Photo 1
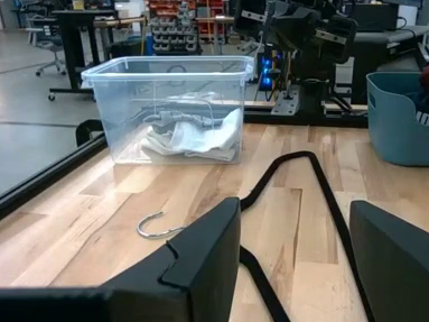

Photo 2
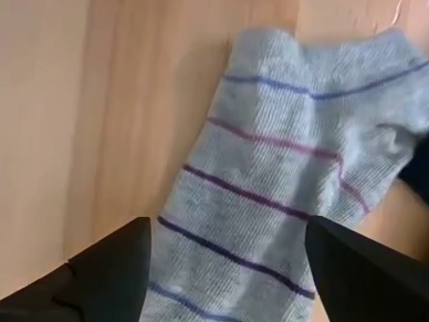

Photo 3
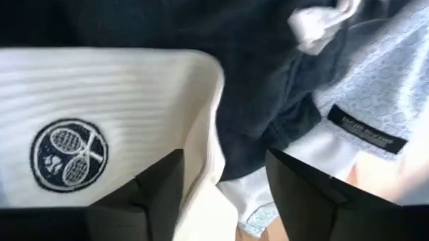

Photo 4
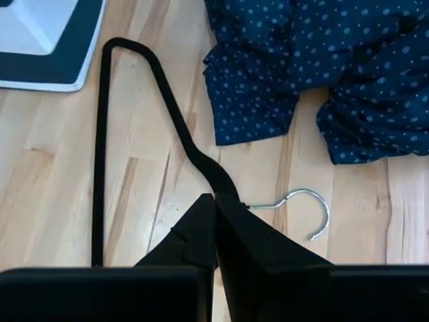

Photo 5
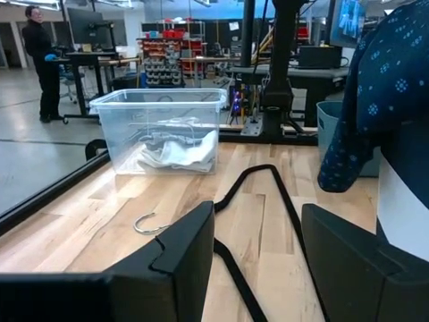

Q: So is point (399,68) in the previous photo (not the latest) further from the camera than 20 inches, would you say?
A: nope
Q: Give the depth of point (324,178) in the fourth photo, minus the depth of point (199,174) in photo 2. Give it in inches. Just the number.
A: 8
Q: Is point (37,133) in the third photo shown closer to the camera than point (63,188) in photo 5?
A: yep
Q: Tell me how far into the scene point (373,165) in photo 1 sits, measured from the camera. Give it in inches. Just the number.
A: 25
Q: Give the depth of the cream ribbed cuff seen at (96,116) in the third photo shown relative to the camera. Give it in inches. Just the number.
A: 5
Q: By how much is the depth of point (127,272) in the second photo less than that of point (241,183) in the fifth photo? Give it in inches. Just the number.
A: 21
